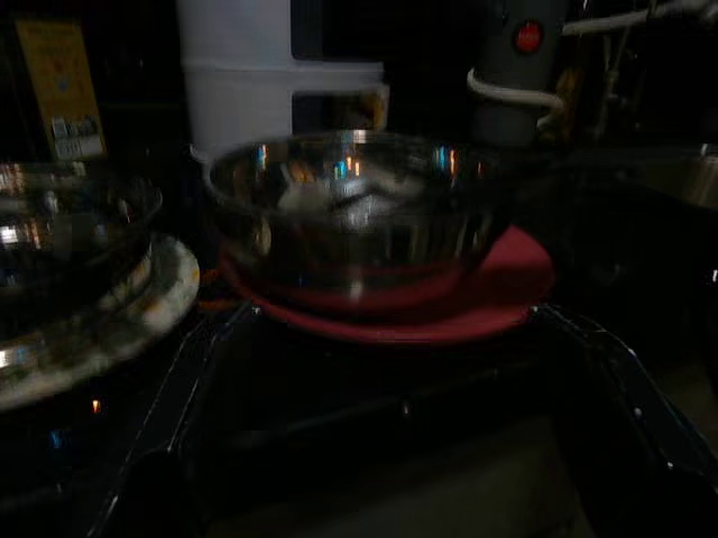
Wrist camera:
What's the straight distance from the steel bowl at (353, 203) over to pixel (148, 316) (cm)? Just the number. 13.3
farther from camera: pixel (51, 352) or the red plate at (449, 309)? red plate at (449, 309)
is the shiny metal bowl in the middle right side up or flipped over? it's right side up, with its open side facing up.
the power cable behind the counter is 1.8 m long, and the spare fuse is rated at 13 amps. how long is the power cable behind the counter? 1.8 m
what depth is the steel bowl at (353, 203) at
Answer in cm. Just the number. 28.6
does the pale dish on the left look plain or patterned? it looks patterned, with mottled coloured patches on a pale background.
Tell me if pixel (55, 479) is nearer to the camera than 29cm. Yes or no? yes
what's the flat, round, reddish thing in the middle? a red plate
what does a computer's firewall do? filters network traffic to block unwanted connections
